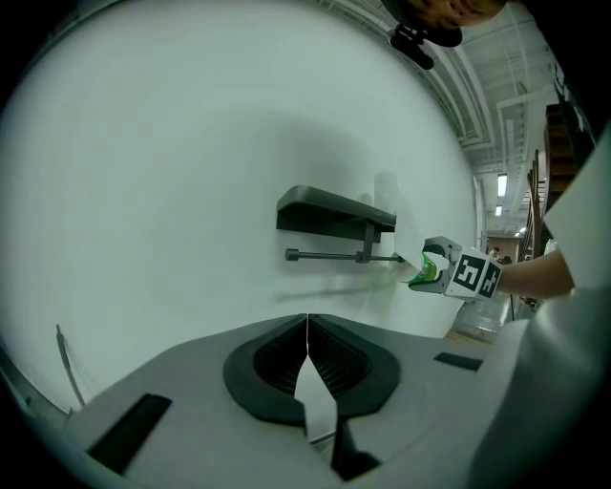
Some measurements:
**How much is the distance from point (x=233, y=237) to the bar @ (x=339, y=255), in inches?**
approx 6.8 in

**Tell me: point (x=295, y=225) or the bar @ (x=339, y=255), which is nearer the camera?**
The bar @ (x=339, y=255) is the nearer one.

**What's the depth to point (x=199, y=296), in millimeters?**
Depth: 204 mm.

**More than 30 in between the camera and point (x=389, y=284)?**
no

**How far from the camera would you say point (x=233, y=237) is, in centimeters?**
It's 22.2 cm away.

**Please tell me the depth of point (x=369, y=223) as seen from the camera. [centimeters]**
About 23.2 cm.

